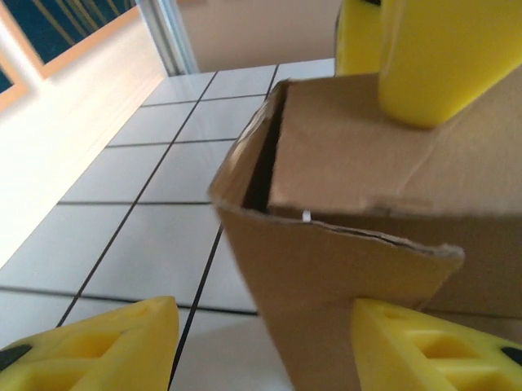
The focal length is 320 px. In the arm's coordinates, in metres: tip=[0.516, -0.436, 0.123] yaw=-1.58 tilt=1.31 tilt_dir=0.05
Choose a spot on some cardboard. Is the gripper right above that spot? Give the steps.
Cardboard: pixel (443, 185)
Going straight down, the gripper lands at: (264, 314)
Offset right in the picture: about 0.045 m
Offset up in the picture: about 0.003 m
Picture right, in the arm's axes = (cos(yaw), sin(yaw)) = (cos(-1.58), sin(-1.58)) = (-0.009, -1.000)
Picture up, in the arm's axes = (-sin(yaw), cos(yaw)) = (1.000, -0.009)
Move = offset right * picture right + offset up * picture up = 0.045 * (-0.009, -1.000) + 0.003 * (1.000, -0.009) = (0.003, -0.045) m
New position = tip + move = (0.516, -0.436) + (0.003, -0.045) = (0.519, -0.481) m
Distance to move = sqrt(0.003^2 + (-0.045)^2) = 0.045 m
Lined up (within 0.02 m)? 0.045 >= 0.02, so no
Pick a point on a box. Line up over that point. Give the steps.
Box: pixel (305, 269)
Going straight down, the gripper lands at: (264, 314)
Offset right in the picture: about 0.014 m
Offset up in the picture: about -0.002 m
Picture right, in the arm's axes = (cos(yaw), sin(yaw)) = (cos(-1.58), sin(-1.58)) = (-0.009, -1.000)
Picture up, in the arm's axes = (-sin(yaw), cos(yaw)) = (1.000, -0.009)
Move = offset right * picture right + offset up * picture up = 0.014 * (-0.009, -1.000) + (-0.002) * (1.000, -0.009) = (-0.002, -0.014) m
New position = tip + move = (0.516, -0.436) + (-0.002, -0.014) = (0.514, -0.450) m
Distance to move = sqrt((-0.002)^2 + (-0.014)^2) = 0.014 m
Lined up before moving (within 0.02 m)? 0.014 < 0.02, so yes
